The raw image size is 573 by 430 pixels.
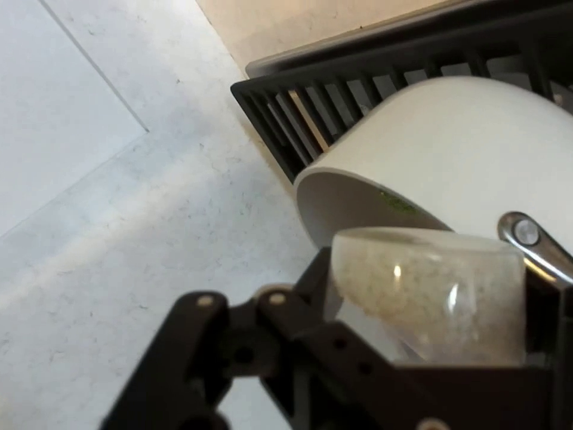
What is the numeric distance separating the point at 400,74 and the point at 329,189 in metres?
0.098

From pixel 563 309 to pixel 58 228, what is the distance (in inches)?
23.05

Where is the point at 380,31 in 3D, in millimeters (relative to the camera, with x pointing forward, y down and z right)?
(354, -150, 77)

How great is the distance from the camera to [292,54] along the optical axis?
489 mm

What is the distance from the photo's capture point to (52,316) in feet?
1.925

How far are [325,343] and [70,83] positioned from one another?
566mm

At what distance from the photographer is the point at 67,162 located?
1.861 ft

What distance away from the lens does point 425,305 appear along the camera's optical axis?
0.419 ft

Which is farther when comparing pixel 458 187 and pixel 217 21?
pixel 217 21

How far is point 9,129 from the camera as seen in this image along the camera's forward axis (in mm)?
536

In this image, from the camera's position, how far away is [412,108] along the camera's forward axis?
0.242 metres

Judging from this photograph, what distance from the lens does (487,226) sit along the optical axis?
18.8 cm

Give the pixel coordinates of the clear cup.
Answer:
(434,299)

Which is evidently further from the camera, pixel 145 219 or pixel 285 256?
pixel 285 256

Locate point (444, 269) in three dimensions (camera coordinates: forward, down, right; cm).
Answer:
(12.7, 1.6, 4.7)

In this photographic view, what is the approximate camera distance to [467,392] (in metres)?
0.085

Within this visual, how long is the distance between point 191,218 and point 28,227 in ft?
0.646

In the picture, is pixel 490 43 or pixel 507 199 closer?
pixel 507 199
